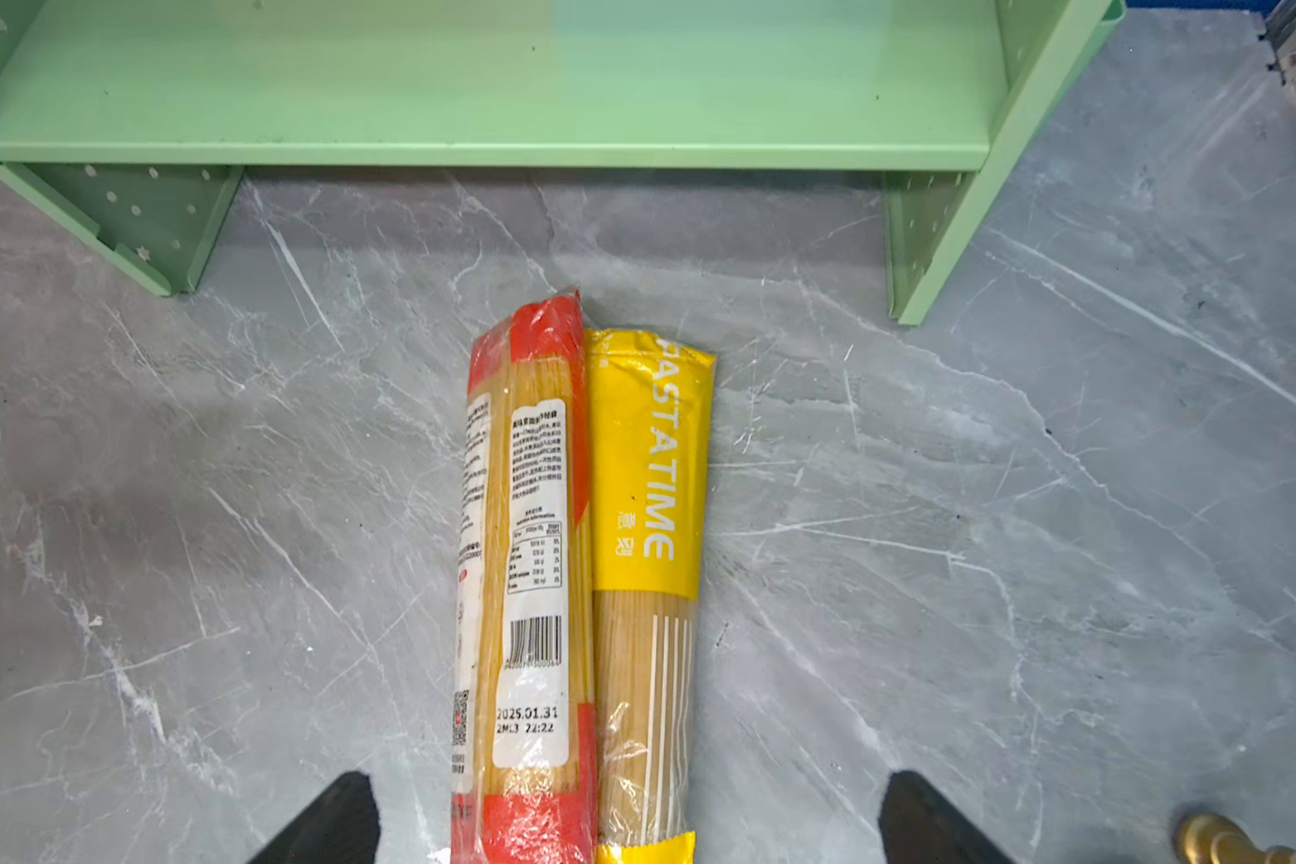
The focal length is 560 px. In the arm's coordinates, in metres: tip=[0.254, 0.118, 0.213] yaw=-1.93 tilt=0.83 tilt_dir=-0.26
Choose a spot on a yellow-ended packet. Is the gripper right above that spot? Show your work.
Yellow-ended packet: pixel (648, 375)
Where the gripper would land: (669, 740)
Error right in the picture ≈ -0.007 m
Error up in the picture ≈ 0.178 m
Picture right, in the arm's axes = (cos(yaw), sin(yaw)) = (cos(-1.93), sin(-1.93)) = (-0.352, -0.936)
Picture up, in the arm's axes = (-sin(yaw), cos(yaw)) = (0.936, -0.352)
Move = error right × picture right + error up × picture up = -0.007 × (-0.352, -0.936) + 0.178 × (0.936, -0.352) = (0.169, -0.056) m
Goal = tip + move = (0.254, 0.118) + (0.169, -0.056) = (0.423, 0.062) m
Length of the move = √(0.169² + (-0.056)²) = 0.178 m
Lined up (within 0.02 m)? 0.178 ≥ 0.02, so no
